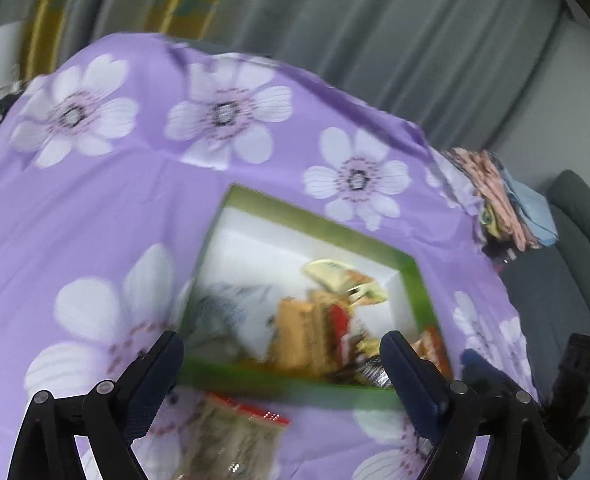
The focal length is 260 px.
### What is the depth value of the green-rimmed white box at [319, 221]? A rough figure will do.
The green-rimmed white box at [319, 221] is at a depth of 30 cm.

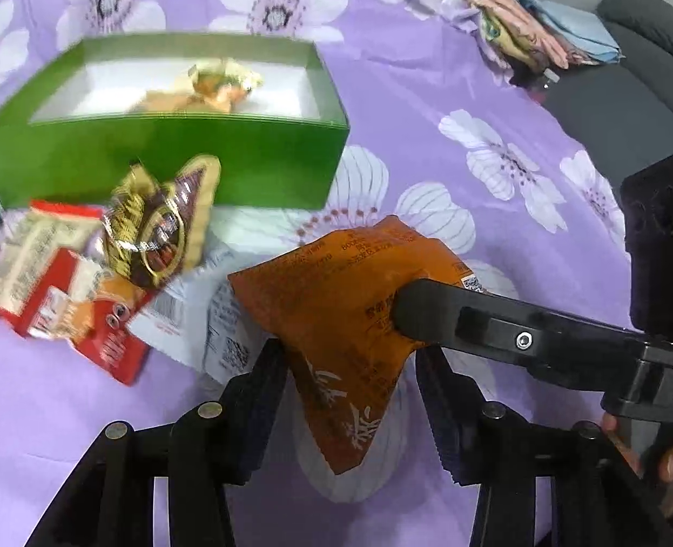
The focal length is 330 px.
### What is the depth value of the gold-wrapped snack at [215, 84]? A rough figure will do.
The gold-wrapped snack at [215, 84] is at a depth of 25 cm.

